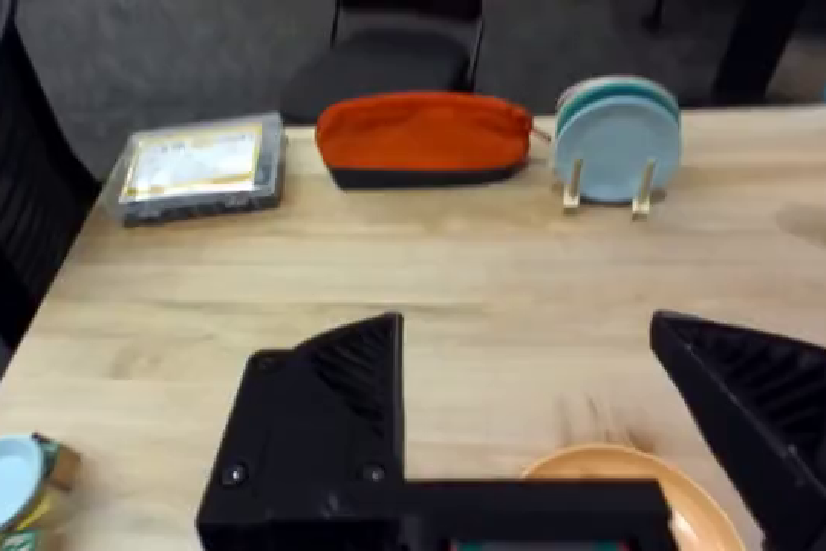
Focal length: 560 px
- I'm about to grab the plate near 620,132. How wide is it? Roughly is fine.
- I'd estimate 11 centimetres.
